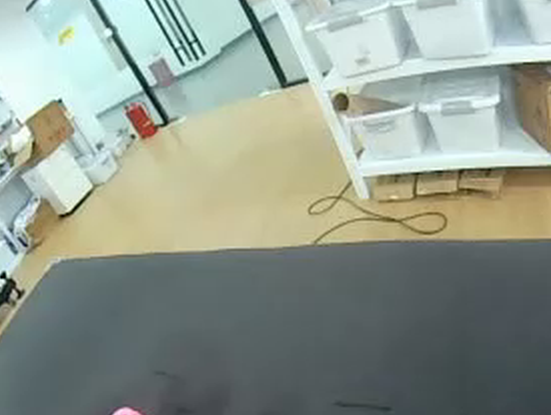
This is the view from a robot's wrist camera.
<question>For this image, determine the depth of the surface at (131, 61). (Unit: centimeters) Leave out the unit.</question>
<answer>364.8</answer>
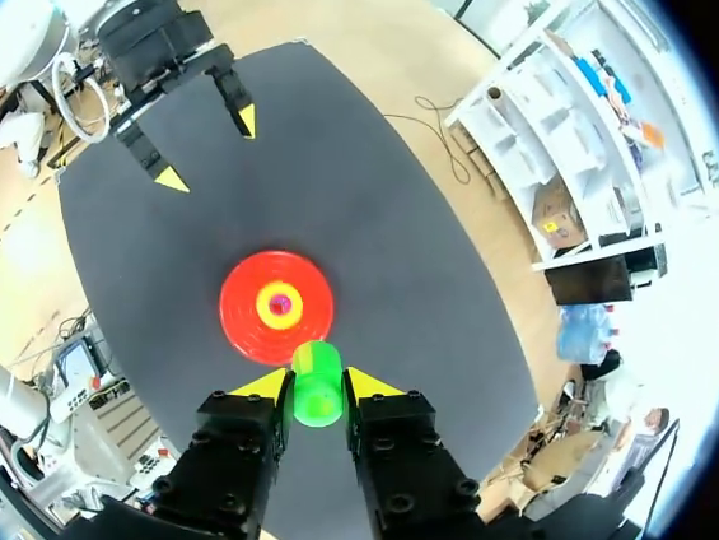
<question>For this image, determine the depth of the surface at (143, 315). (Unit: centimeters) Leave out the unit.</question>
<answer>32.2</answer>
